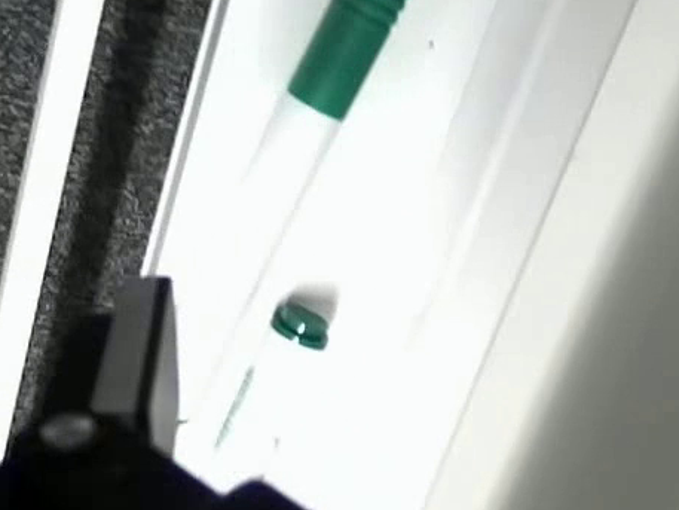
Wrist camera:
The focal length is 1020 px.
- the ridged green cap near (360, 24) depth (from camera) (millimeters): 241
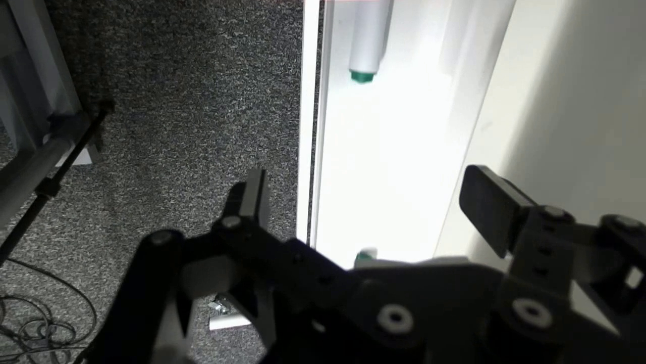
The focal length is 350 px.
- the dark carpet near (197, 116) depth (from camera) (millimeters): 863
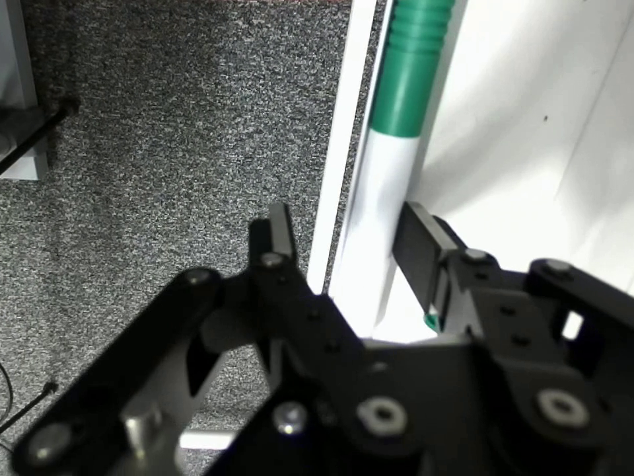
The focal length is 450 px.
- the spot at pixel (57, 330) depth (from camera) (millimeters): 950
